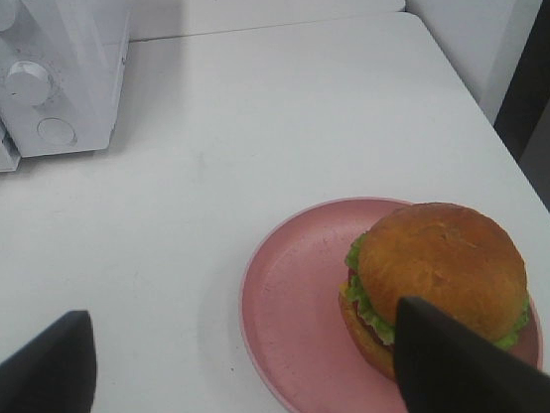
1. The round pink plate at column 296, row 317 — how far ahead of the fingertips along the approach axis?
Roughly 9.1 inches.
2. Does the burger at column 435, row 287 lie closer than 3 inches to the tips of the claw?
No
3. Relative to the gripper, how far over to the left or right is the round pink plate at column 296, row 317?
1.8 inches right.
